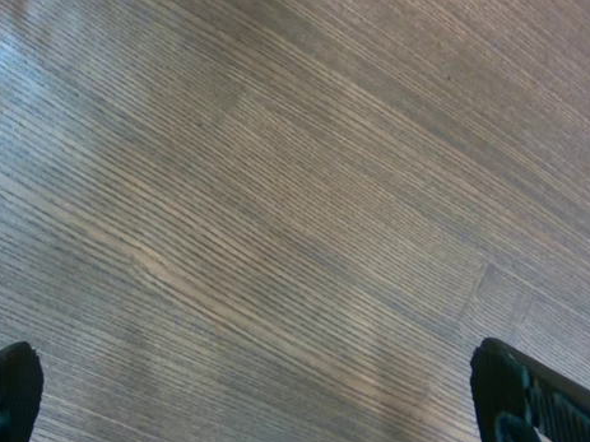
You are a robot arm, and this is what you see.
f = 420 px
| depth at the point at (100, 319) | 17 cm |
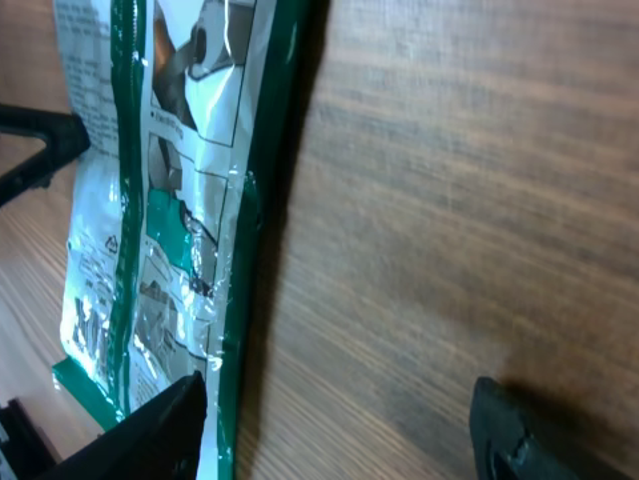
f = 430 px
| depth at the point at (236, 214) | 13 cm |
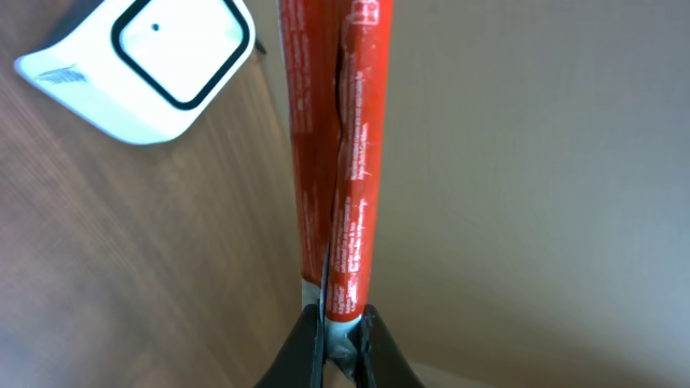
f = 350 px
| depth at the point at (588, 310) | 45 cm |
